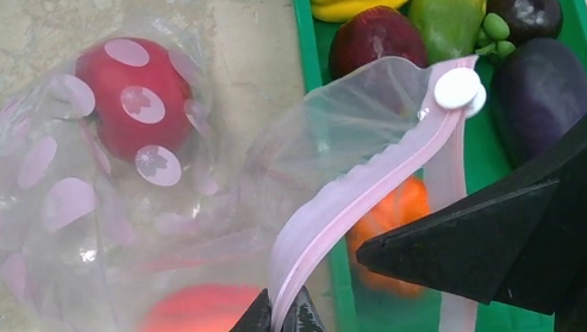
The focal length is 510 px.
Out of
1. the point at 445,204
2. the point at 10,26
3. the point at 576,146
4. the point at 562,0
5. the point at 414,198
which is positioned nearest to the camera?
the point at 576,146

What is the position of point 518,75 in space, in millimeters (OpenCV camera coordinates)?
(171, -68, 387)

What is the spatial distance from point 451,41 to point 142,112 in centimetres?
24.2

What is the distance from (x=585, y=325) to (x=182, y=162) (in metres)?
0.234

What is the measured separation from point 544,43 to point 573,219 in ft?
0.897

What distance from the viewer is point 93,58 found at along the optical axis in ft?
1.009

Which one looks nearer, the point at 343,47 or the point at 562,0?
the point at 343,47

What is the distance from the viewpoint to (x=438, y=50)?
1.314 ft

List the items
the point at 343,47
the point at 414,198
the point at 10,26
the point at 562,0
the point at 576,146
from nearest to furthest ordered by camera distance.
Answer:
the point at 576,146
the point at 414,198
the point at 343,47
the point at 10,26
the point at 562,0

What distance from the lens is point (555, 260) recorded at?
0.173 meters

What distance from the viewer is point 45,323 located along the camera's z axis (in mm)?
295

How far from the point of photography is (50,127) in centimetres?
27.8

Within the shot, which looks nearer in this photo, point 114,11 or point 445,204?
point 445,204

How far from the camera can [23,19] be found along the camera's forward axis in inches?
15.97

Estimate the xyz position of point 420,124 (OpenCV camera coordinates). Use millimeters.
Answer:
(39, -13, 158)

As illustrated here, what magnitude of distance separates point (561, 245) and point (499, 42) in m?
0.297

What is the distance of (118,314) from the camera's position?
297 mm

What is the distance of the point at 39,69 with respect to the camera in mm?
393

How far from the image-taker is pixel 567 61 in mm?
384

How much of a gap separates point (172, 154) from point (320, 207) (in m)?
0.187

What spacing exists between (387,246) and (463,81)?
7.5cm

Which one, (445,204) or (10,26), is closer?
(445,204)

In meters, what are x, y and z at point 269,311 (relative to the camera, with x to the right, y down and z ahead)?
(-0.006, 0.034, 0.118)
